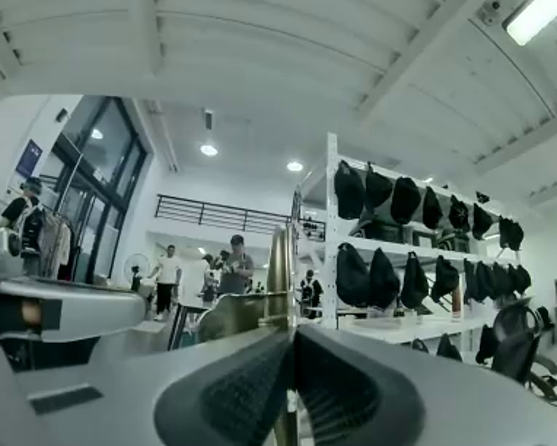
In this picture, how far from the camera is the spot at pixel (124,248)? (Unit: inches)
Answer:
The depth is 204.6 inches.
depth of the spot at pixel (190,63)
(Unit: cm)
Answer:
It's 162.5 centimeters away.
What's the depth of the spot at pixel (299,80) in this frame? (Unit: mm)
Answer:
1734 millimeters, roughly.
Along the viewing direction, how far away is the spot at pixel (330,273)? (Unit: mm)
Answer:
I'd estimate 876 millimeters.
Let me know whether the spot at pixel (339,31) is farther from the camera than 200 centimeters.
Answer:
Nope.
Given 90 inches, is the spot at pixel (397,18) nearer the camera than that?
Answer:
Yep.
